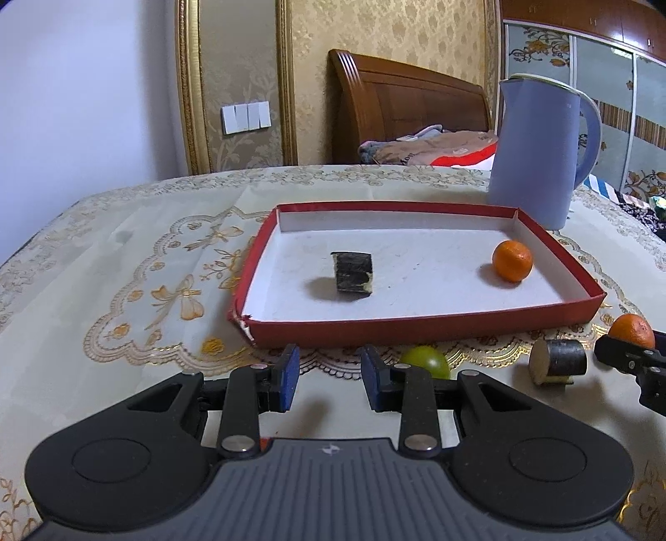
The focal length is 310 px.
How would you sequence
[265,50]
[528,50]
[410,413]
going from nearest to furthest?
[410,413]
[265,50]
[528,50]

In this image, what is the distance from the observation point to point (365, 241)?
0.348 m

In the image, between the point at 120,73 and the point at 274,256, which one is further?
the point at 120,73

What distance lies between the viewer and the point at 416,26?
1.329 metres

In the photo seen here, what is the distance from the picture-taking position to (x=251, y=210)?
43.5cm

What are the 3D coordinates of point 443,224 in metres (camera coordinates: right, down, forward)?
(0.142, -0.065, 0.370)

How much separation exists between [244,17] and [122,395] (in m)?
1.063

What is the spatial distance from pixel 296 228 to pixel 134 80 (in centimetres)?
80.0

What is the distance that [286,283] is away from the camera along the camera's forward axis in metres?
0.288

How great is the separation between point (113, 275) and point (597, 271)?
60.3 centimetres

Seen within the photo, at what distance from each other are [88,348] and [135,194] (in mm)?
479

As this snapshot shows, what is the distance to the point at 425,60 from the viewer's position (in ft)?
4.935

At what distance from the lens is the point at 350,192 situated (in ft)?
1.604

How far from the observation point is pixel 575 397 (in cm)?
16.5

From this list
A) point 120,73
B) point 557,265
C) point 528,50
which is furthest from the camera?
point 528,50

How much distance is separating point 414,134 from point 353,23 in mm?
646

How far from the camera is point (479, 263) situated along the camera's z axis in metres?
0.310

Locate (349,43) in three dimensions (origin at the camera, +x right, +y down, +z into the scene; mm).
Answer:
(84, -1030, 1092)

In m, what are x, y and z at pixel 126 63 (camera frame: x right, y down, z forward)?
(-0.595, -0.623, 0.600)

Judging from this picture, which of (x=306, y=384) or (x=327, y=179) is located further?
(x=327, y=179)

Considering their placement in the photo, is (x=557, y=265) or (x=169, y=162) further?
(x=169, y=162)

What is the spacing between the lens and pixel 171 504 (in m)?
0.038

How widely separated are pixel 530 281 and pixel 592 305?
8.0cm
